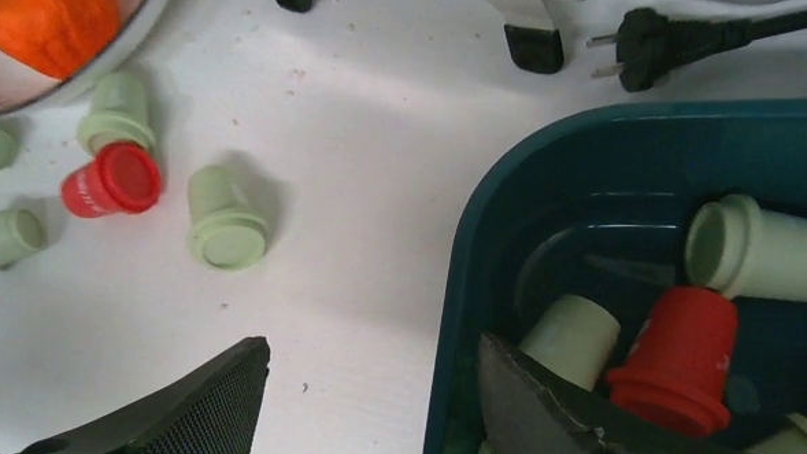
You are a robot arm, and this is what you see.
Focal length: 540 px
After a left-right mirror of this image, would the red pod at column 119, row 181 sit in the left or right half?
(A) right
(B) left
A

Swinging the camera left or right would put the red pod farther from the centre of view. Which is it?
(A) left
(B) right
B

